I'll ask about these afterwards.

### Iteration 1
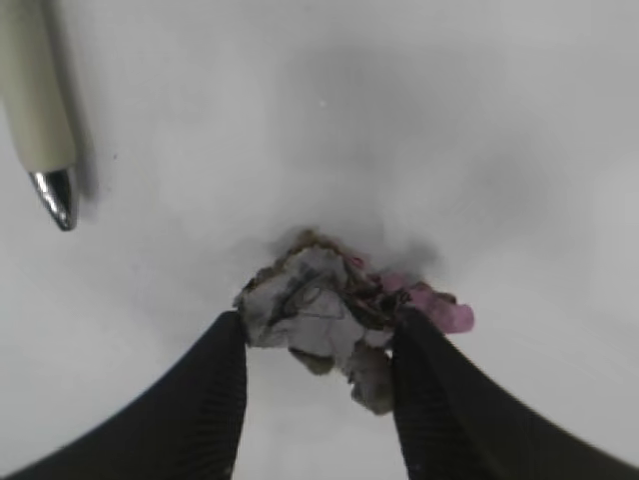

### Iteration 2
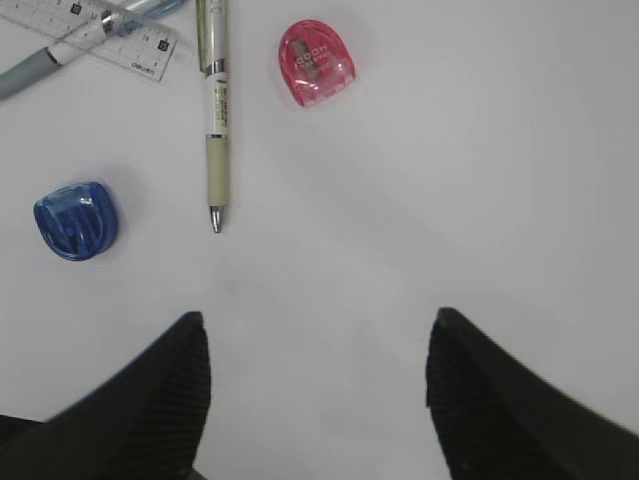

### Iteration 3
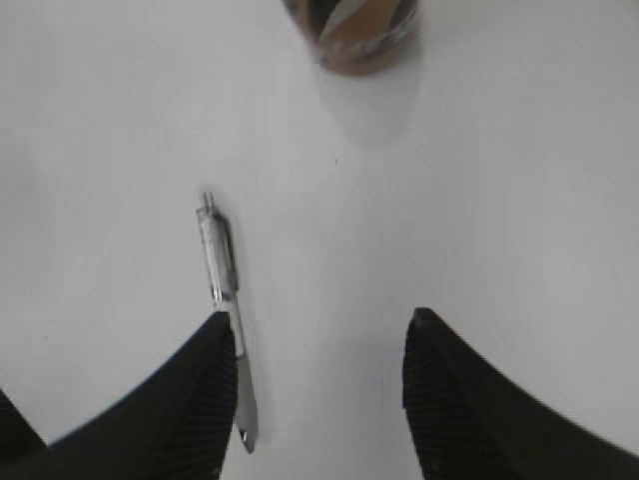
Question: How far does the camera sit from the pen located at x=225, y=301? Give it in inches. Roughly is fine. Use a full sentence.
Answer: From the lens, the pen located at x=225, y=301 is about 11 in away.

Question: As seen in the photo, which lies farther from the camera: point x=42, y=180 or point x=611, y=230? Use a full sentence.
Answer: When point x=42, y=180 and point x=611, y=230 are compared by camera distance, the farther is point x=42, y=180.

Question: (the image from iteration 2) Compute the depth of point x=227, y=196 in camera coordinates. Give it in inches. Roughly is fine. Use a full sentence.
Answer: The distance from the camera to point x=227, y=196 is 11 in.

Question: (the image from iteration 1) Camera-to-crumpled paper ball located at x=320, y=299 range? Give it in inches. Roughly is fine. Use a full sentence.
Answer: Along the camera's viewing axis, the crumpled paper ball located at x=320, y=299 is 4 in out.

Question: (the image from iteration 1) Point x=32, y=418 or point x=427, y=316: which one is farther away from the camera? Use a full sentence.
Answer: When point x=32, y=418 and point x=427, y=316 are compared by camera distance, the farther is point x=32, y=418.

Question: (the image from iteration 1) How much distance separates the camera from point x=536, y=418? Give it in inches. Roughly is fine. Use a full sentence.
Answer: From where the picture was taken, point x=536, y=418 is about 3 in away.

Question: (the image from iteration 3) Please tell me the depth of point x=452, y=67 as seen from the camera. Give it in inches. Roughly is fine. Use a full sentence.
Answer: Seen from the camera, point x=452, y=67 lies at a depth of 10 in.

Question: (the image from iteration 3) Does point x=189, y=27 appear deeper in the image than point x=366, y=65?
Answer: yes

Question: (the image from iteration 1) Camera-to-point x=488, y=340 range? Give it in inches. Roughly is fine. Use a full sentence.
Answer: The z-distance from the camera to point x=488, y=340 is 6 in.

